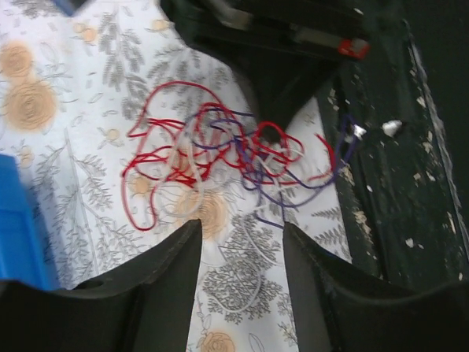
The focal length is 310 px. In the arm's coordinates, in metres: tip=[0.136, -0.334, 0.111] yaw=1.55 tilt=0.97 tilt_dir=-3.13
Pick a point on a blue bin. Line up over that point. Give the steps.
Blue bin: pixel (20, 255)
Where the gripper would land: (248, 225)
Error right in the picture ~ -0.156 m
Error up in the picture ~ -0.022 m
Picture right, in the arm's axes = (cos(yaw), sin(yaw)) = (cos(1.55), sin(1.55)) = (0.021, 1.000)
Picture up, in the arm's axes = (-sin(yaw), cos(yaw)) = (-1.000, 0.021)
Move = error right * picture right + error up * picture up = -0.156 * (0.021, 1.000) + (-0.022) * (-1.000, 0.021) = (0.019, -0.156) m
Target = tip + move = (0.136, -0.334) + (0.019, -0.156) = (0.155, -0.490) m
Distance to move = sqrt(0.019**2 + (-0.156)**2) = 0.157 m
Lined up already (within 0.02 m)? 0.157 >= 0.02, so no
